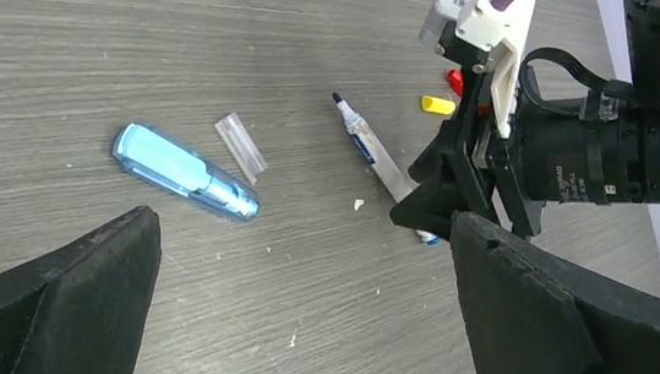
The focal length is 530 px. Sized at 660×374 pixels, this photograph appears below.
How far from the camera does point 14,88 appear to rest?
0.816 feet

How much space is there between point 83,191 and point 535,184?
0.768 ft

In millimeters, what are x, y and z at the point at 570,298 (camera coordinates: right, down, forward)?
(38, 17, 85)

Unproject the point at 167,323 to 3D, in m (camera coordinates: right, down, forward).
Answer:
(-0.086, 0.071, 0.280)

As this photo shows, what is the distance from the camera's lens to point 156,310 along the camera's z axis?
277 mm

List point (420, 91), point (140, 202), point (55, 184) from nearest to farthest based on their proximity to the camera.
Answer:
point (55, 184) → point (140, 202) → point (420, 91)

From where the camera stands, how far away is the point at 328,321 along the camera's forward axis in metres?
0.347

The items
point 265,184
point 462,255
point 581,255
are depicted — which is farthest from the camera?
point 581,255

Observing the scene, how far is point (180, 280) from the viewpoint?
0.946 ft

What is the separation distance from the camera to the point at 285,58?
35.9 cm

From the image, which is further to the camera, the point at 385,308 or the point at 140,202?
the point at 385,308

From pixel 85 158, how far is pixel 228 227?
0.088 meters

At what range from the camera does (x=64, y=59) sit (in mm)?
265

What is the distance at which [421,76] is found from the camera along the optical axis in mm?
449

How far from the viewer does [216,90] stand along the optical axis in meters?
0.320

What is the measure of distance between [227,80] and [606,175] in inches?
8.61

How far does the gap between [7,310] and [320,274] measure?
0.278 m

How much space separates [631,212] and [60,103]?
66.2 centimetres

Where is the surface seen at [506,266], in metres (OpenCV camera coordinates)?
(0.036, 0.016, 0.109)

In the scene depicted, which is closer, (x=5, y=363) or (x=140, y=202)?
(x=5, y=363)

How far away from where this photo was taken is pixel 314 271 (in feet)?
1.134

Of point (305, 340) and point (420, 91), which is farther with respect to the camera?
point (420, 91)
